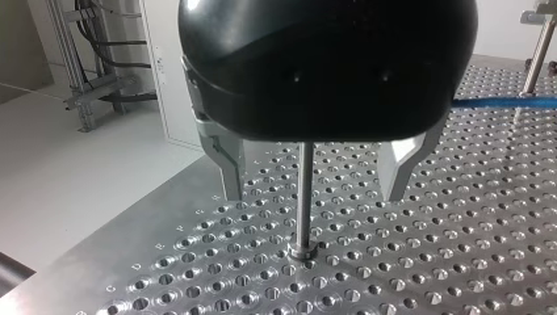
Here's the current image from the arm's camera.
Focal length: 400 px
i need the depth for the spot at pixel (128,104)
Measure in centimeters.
Close to 212.7 cm.
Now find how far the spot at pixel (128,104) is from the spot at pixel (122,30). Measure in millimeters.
The distance is about 382 mm.
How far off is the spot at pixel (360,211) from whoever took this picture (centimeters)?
About 29.1 cm.
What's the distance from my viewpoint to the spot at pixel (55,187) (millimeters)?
Approximately 1537 mm.
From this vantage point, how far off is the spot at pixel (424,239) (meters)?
About 0.266 m.
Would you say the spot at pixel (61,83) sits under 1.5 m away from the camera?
no
